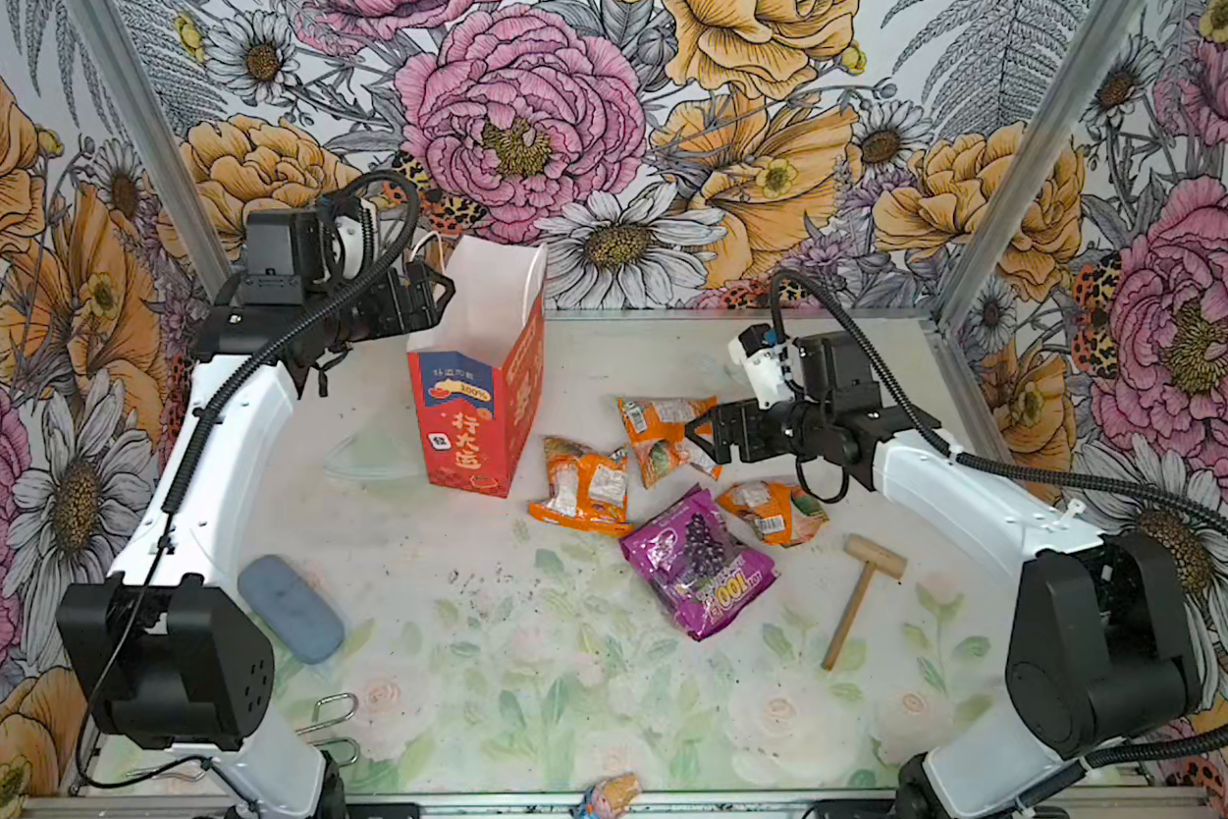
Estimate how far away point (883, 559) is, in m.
0.942
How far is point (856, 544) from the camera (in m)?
0.958
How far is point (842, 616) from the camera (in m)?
0.906
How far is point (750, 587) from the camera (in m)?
0.866
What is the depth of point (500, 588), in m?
0.937
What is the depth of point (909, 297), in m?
1.268
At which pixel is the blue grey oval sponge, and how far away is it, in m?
(315, 632), 0.879 m
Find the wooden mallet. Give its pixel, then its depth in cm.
(876, 557), 94.2 cm
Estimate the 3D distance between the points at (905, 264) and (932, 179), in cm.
16.2
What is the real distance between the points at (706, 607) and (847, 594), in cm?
20.9
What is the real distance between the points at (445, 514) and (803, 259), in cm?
68.9
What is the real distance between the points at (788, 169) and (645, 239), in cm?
23.2
